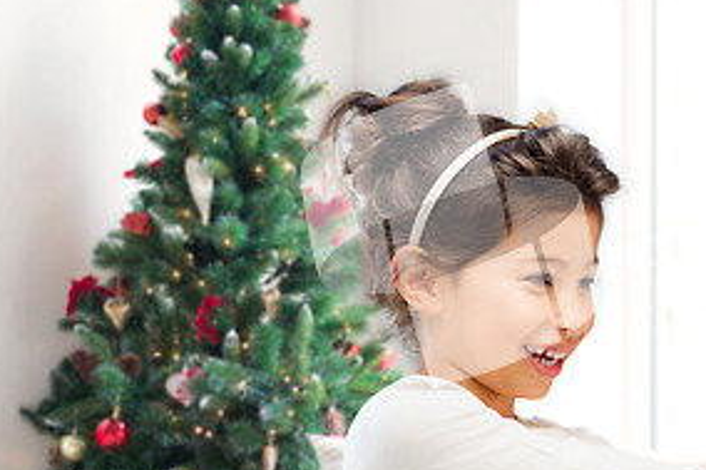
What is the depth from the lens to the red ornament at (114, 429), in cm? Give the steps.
Edges: (115, 413), (115, 450)
Real span parallel to the image plane ≈ 8.9 cm
Span in the image = 450 − 413 = 37 px
Focal length ≈ 1680 px
Distance = focal length × real span ÷ span in the image = 1680 × 8.9 ÷ 37 = 404.1 cm
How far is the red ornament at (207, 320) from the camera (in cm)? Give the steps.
Edges: (213, 295), (209, 345)
Real span parallel to the image plane ≈ 11.9 cm
Span in the image = √((213 − 209)² + (345 − 295)²) = 50 px
Distance = focal length × real span ÷ span in the image = 1680 × 11.9 ÷ 50 = 399.8 cm
